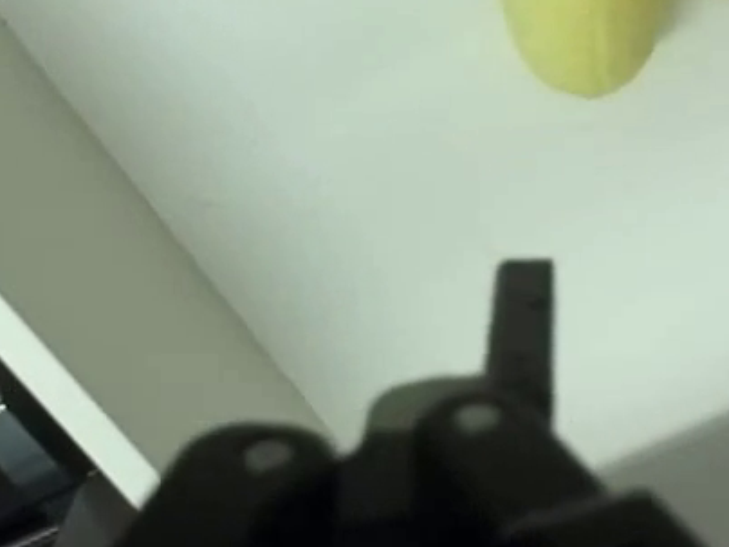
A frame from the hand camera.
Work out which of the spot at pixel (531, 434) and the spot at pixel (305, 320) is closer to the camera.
the spot at pixel (531, 434)

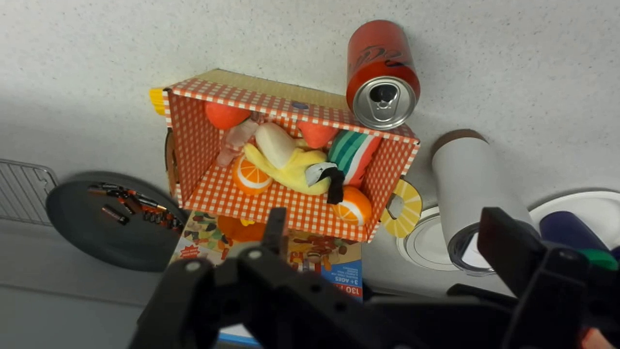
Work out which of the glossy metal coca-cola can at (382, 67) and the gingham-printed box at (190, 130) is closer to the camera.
the glossy metal coca-cola can

